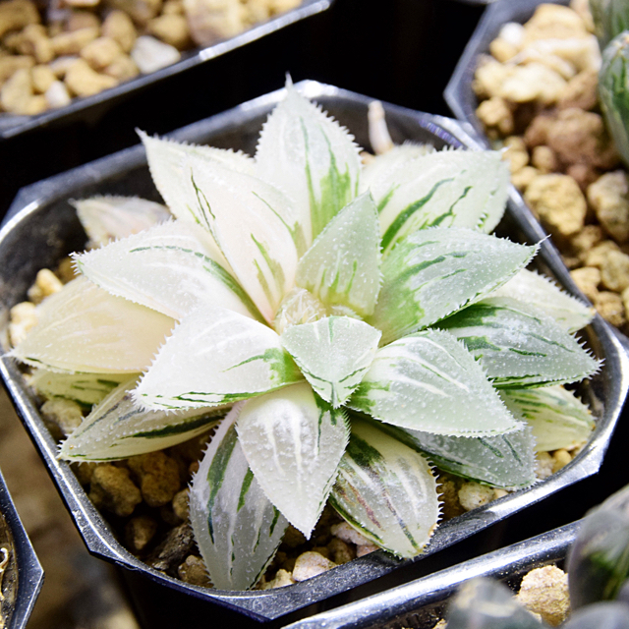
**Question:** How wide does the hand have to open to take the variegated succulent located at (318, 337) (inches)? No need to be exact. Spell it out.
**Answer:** Three inches.

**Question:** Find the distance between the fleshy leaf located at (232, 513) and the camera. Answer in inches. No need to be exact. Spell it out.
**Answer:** Five inches.

